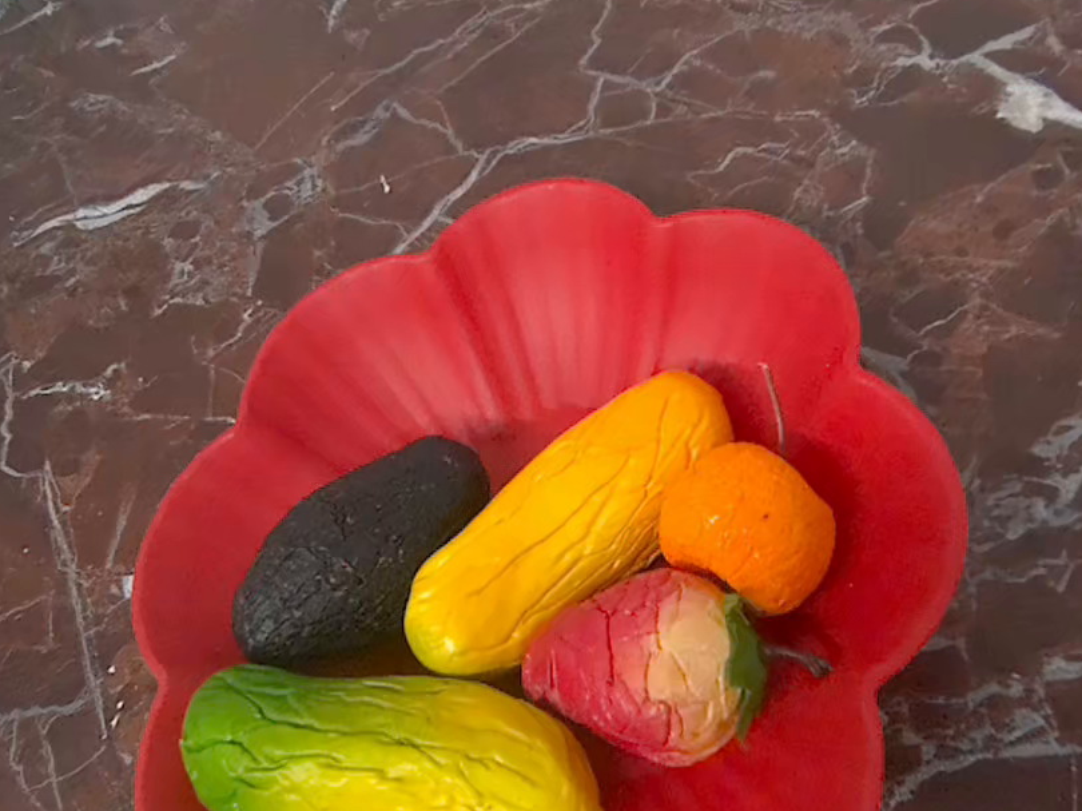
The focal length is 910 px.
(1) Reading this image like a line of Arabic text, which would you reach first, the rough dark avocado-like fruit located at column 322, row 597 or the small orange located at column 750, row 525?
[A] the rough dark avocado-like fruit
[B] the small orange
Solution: B
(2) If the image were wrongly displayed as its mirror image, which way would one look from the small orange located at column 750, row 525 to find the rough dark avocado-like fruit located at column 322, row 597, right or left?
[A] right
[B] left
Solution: A
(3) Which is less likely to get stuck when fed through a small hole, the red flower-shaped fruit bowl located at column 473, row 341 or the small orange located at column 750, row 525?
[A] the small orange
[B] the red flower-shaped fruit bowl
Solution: A
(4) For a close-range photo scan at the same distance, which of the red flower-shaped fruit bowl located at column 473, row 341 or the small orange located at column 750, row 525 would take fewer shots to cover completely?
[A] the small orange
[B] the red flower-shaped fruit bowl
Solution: A
